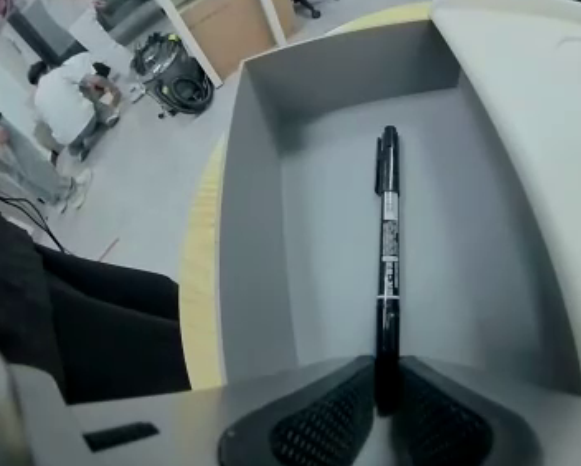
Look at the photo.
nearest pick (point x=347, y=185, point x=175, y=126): point x=347, y=185
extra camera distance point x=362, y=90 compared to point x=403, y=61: 2.3 centimetres
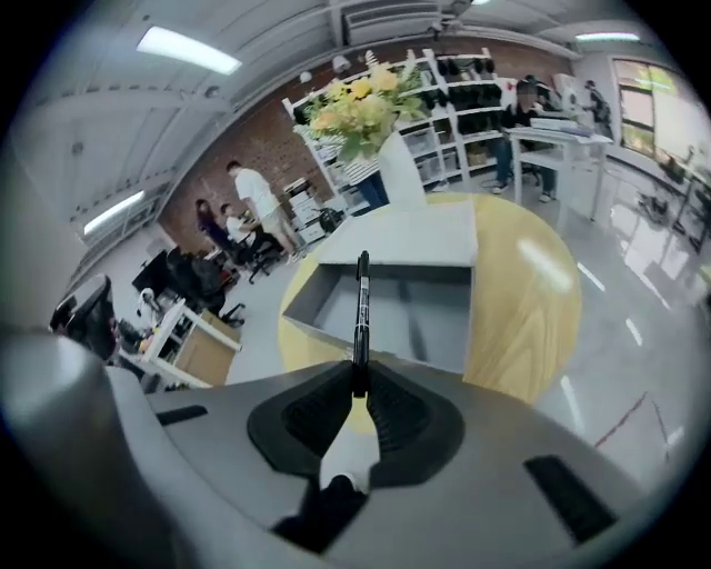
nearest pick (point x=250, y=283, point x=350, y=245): point x=350, y=245
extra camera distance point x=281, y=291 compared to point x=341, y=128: 170.4 centimetres
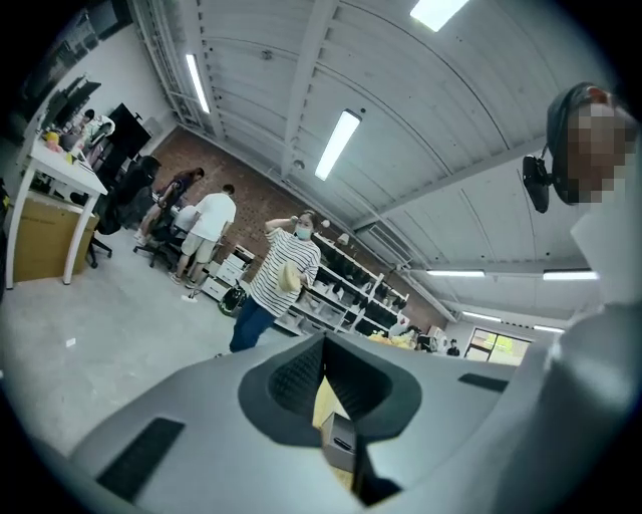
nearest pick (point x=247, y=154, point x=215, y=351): point x=215, y=351
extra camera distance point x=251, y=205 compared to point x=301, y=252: 178.5 centimetres
